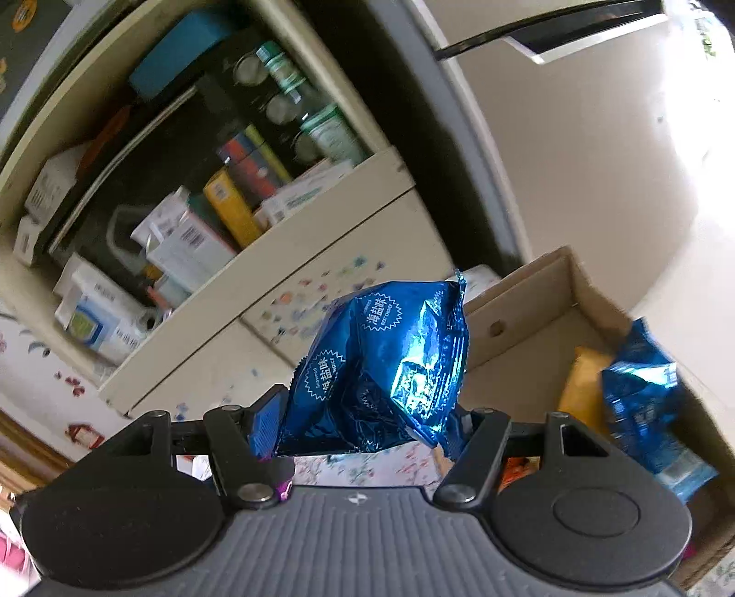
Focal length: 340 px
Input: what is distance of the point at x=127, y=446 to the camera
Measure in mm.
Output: 66
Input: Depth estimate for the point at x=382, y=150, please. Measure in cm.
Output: 36.0
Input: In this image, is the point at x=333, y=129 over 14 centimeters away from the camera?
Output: Yep.
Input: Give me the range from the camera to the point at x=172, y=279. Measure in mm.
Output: 384
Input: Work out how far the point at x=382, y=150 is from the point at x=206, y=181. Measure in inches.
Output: 8.9
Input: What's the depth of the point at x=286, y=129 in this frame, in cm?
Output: 38.1
